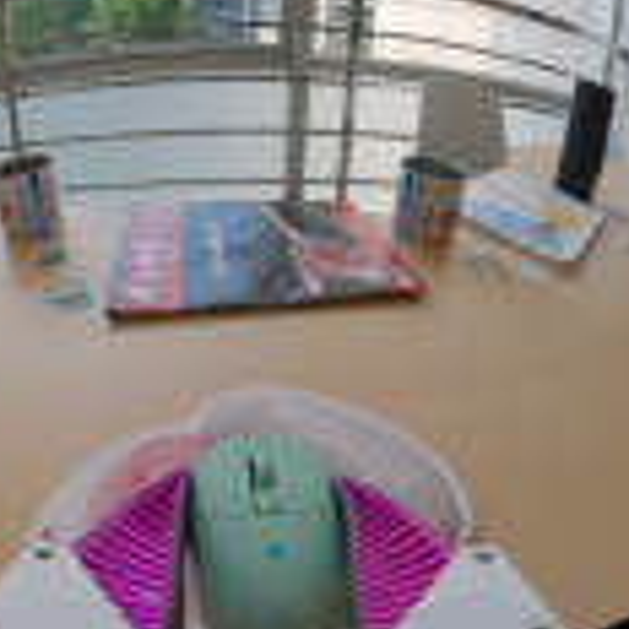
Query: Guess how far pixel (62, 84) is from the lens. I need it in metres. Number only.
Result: 1.50
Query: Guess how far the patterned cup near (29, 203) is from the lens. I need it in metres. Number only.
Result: 0.42
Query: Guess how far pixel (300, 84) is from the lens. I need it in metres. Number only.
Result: 1.67
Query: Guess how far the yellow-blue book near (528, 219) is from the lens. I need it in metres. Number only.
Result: 0.59
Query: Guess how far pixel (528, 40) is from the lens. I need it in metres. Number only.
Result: 1.71
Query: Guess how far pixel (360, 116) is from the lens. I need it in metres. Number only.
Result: 1.78
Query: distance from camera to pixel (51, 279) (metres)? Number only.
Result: 0.41
